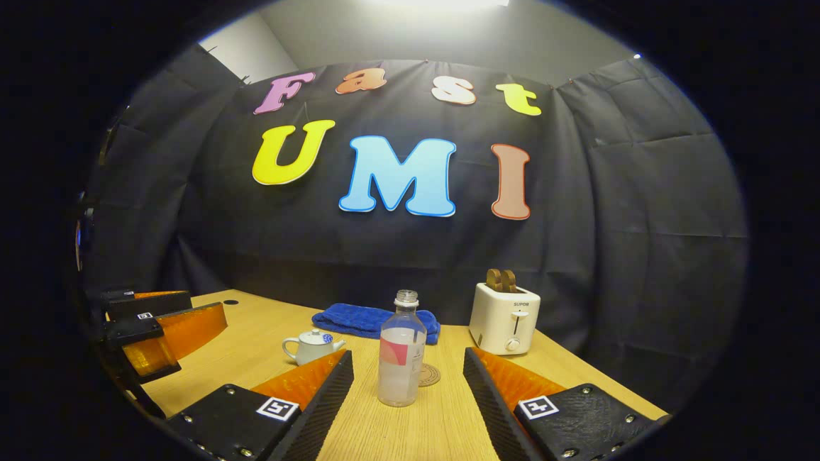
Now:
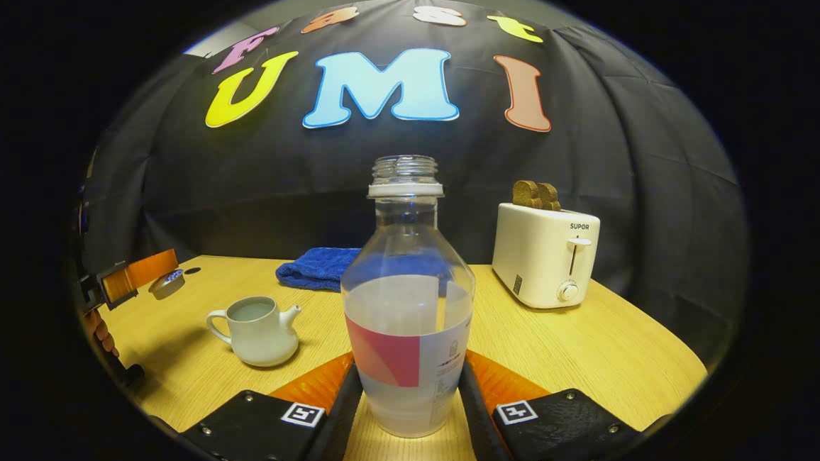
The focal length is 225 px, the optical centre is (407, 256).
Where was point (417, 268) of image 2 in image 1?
[414, 329]
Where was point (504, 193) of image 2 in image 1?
[483, 274]
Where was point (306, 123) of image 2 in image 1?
[341, 205]
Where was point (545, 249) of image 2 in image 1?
[497, 318]
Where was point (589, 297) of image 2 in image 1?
[536, 349]
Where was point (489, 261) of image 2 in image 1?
[467, 323]
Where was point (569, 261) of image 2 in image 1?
[514, 325]
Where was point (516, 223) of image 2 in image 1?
[483, 299]
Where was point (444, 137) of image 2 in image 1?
[442, 229]
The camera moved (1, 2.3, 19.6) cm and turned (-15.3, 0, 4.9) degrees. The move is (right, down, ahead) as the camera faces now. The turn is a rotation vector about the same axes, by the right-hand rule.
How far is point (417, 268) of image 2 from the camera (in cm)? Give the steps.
Match in image 1: (414, 329)
Lens distortion: too large to triangulate
Depth by eye ≈ 7.8 cm
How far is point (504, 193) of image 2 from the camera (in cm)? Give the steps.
Match in image 1: (483, 274)
Lens distortion: too large to triangulate
Depth by eye ≈ 46.9 cm
